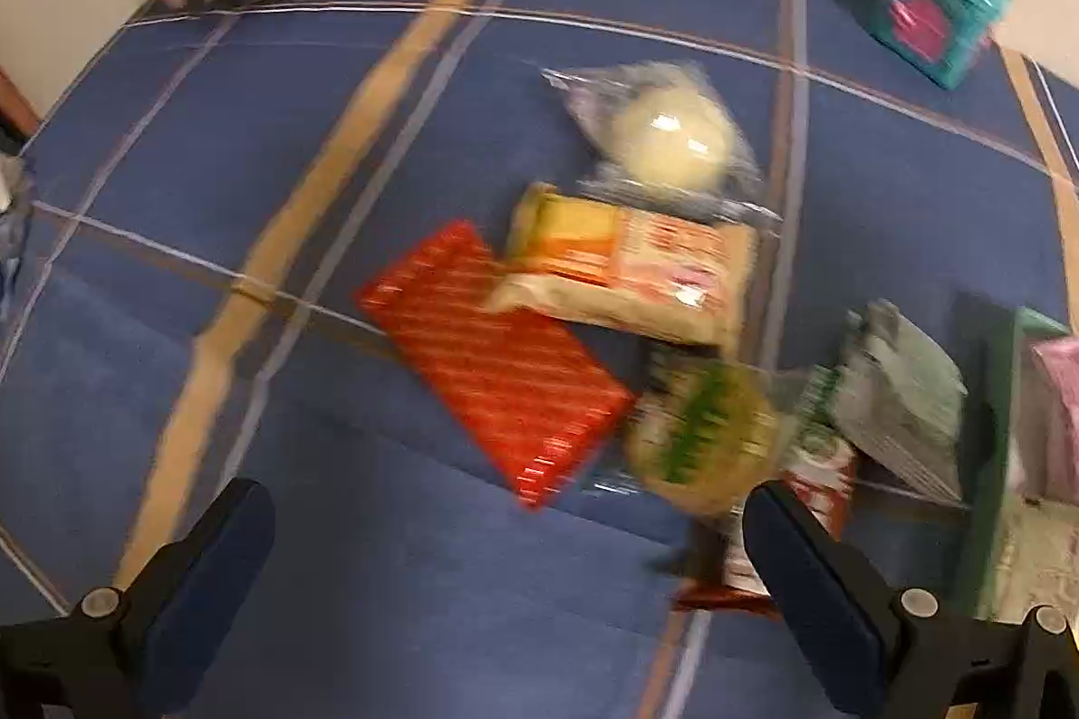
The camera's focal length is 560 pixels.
- If every pixel's x is replaced by image width minus x, does the red striped foil snack packet located at (499, 360) then sit to the left or right of the pale round bun located at (667, 134)?
= right
- Treating the picture as a map oriented with south at the top, which is further south: the pale round bun located at (667, 134) or the red striped foil snack packet located at (499, 360)?
= the pale round bun
- Which of the red striped foil snack packet located at (499, 360) or the pale round bun located at (667, 134) would come nearer the other if slid rightward in the camera's view?
= the red striped foil snack packet
